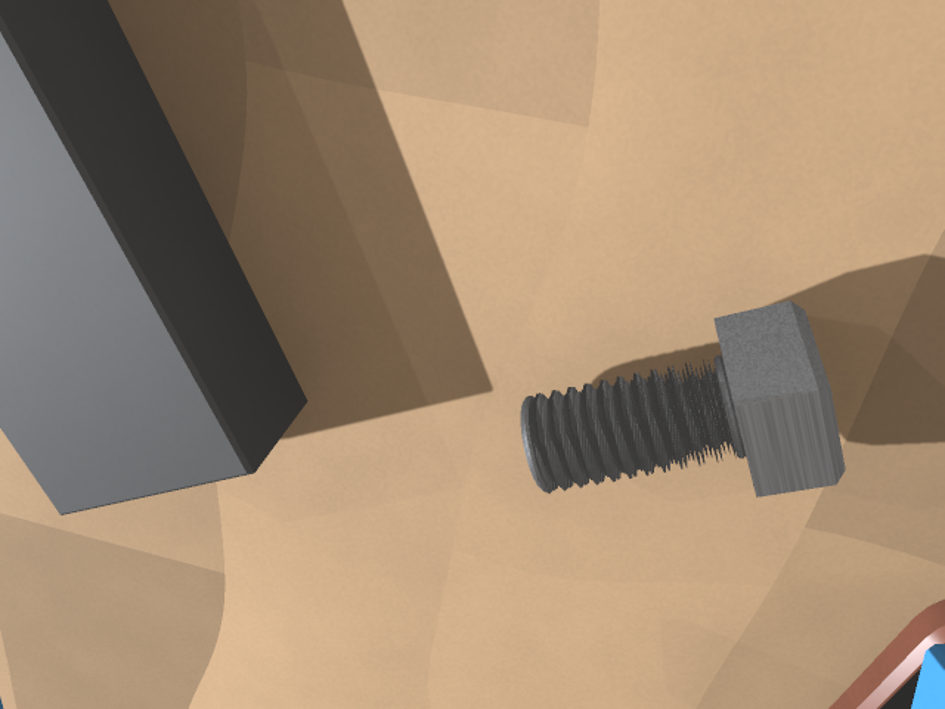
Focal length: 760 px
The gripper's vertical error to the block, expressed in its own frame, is 0.041 meters up.
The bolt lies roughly 0.049 meters from the fingertips.
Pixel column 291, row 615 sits 0.090 meters from the gripper's fingertips.
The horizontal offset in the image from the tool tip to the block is 0.048 meters left.
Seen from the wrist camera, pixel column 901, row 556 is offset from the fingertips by 0.076 meters right.
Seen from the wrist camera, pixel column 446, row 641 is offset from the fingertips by 0.003 meters left.
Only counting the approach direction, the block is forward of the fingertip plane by 0.037 meters.
